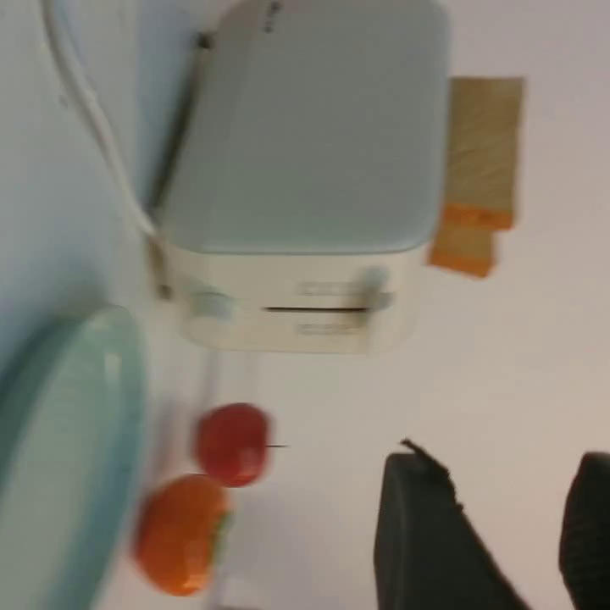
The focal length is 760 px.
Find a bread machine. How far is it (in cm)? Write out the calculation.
Pixel: (304, 135)
Edge pixels: (172, 169), (444, 179)
Size in pixels = √((444 - 172)² + (179 - 169)²) = 272 px
Real size ≈ 15.2 cm
Distance from the camera = focal length · real size / size in pixels = 760 · 15.2 / 272 = 42.5 cm
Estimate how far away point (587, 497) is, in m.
0.109
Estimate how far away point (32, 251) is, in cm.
28.2
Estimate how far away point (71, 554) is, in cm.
36.3
